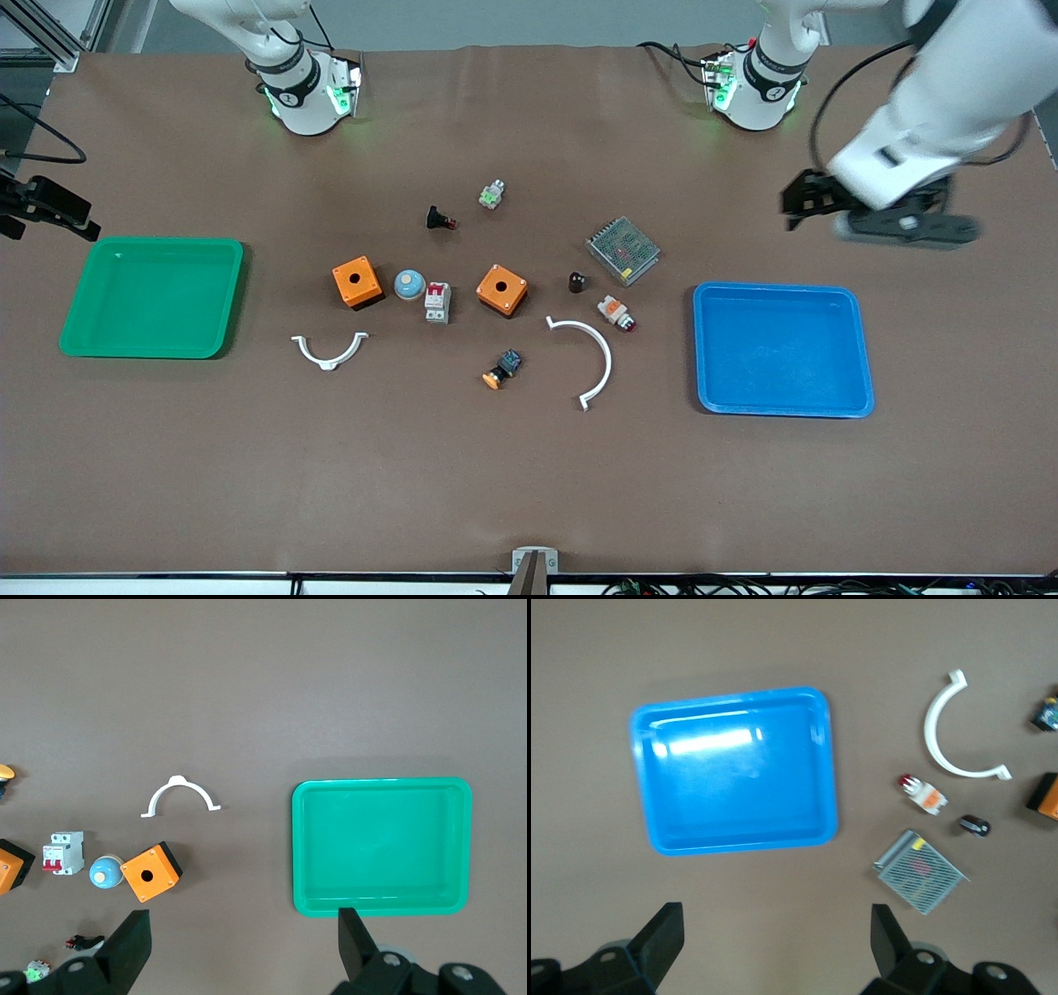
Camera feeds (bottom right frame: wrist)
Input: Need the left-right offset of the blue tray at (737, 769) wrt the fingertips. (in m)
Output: 0.097 metres to the left
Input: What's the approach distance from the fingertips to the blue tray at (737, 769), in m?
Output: about 0.411 metres
